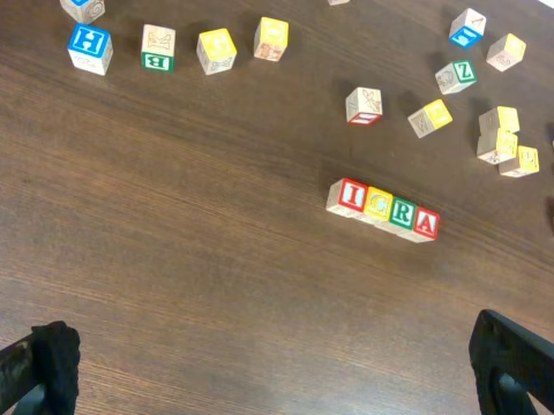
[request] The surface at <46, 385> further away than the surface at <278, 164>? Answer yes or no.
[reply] no
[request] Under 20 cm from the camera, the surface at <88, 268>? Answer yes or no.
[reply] no
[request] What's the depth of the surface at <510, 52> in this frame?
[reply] 51.2 cm
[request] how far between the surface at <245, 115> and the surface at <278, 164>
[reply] 6.4 cm
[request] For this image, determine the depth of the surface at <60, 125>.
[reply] 34.5 cm
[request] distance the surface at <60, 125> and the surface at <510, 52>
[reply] 56.1 cm
